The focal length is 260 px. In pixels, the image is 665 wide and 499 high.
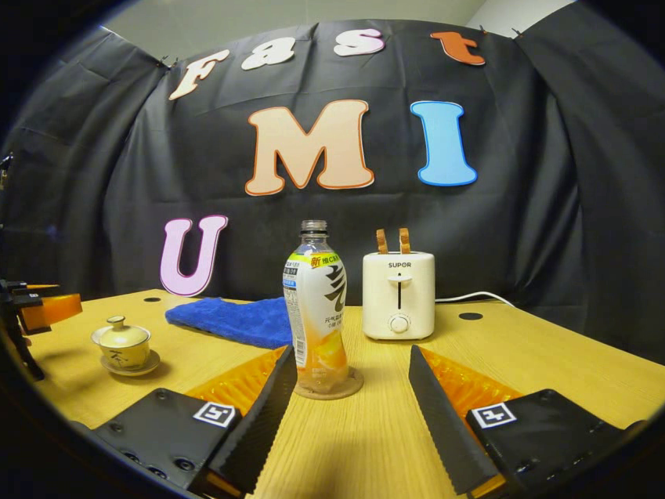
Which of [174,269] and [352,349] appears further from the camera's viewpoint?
[174,269]

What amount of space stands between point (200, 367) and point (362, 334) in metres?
0.34

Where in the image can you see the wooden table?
(562, 362)

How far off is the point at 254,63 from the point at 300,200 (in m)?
0.81

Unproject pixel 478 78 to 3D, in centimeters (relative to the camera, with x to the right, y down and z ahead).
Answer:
(51.6, -71.8, 60.4)

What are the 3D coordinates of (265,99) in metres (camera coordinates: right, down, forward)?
(-0.266, -0.626, 0.762)

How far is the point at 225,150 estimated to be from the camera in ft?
2.60

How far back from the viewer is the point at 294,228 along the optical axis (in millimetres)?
779

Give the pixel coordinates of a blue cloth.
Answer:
(232,320)

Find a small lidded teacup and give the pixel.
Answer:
(123,342)

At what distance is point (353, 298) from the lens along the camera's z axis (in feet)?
2.56

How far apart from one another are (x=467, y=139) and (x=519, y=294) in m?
0.60

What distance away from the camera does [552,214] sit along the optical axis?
1.866ft

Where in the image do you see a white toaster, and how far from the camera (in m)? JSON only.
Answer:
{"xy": [399, 294], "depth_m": 0.443}

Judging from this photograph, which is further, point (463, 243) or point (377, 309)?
point (463, 243)

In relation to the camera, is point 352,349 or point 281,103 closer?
point 352,349

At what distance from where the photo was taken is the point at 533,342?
0.33m

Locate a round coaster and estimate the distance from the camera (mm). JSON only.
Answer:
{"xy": [351, 384], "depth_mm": 288}

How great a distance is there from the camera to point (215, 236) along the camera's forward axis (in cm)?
80.5

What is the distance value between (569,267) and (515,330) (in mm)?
443

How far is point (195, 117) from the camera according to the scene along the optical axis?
79.1cm

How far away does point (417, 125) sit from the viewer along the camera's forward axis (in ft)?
2.22

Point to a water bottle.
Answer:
(316, 311)
